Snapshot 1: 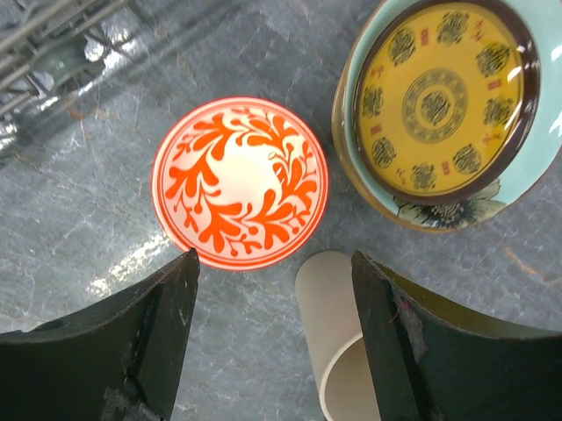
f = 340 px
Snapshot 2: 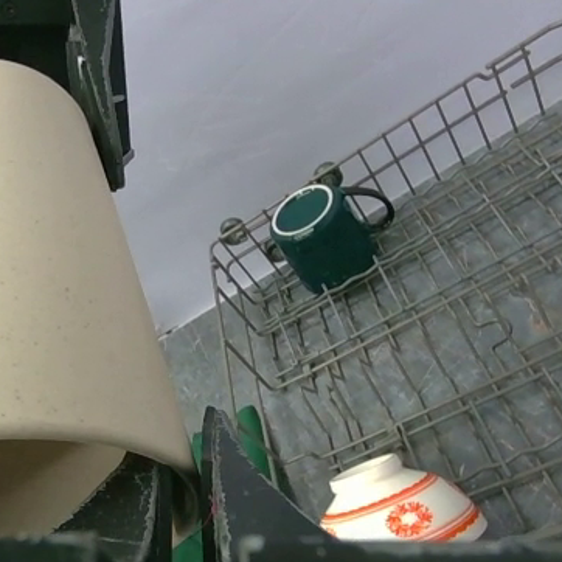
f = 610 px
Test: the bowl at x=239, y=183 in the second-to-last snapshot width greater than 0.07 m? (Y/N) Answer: Y
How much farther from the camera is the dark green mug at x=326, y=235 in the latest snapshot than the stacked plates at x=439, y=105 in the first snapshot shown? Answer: 0.336 m
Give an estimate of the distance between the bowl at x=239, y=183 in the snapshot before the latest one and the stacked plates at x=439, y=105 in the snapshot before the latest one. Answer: 0.166 m
